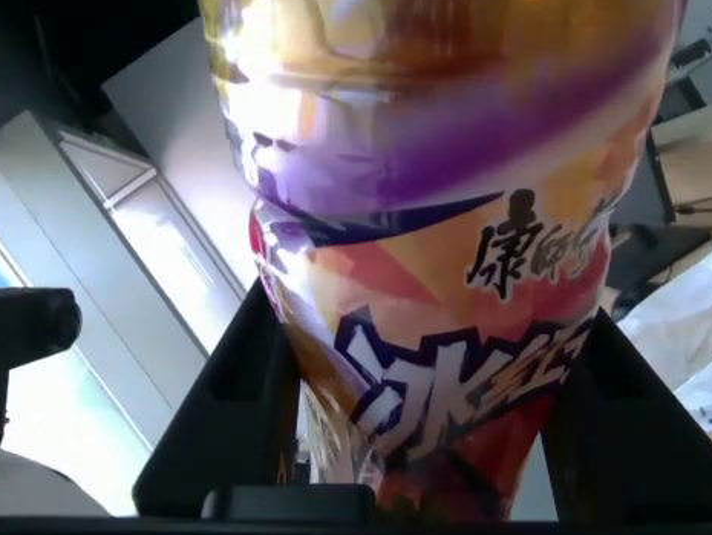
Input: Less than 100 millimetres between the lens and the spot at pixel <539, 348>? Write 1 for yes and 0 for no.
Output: 1
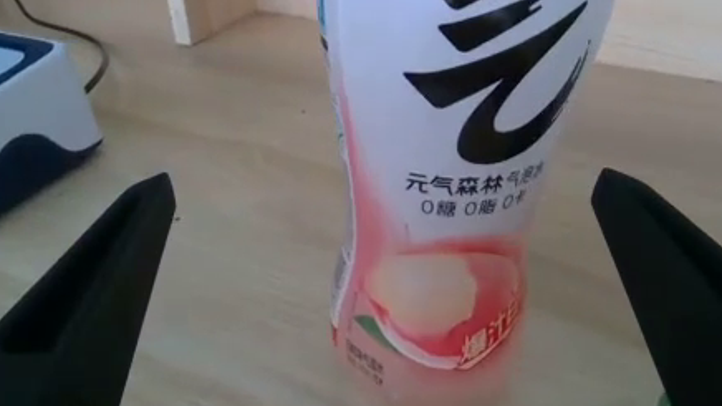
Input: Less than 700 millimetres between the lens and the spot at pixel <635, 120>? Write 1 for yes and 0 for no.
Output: 1
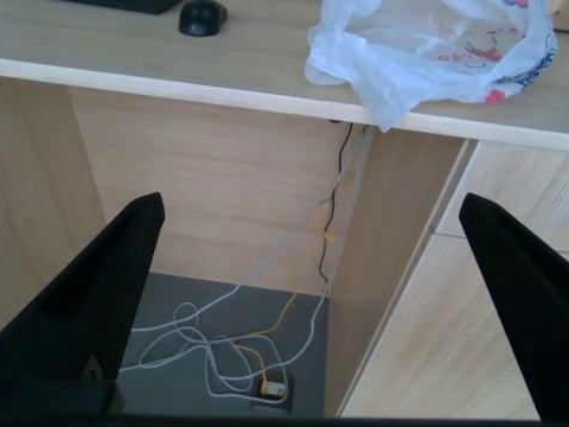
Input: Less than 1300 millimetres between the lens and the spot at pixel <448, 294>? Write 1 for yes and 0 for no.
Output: 1
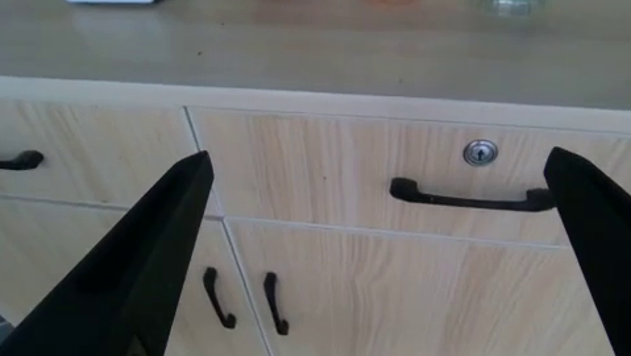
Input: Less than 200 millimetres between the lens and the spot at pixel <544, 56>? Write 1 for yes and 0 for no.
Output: 0
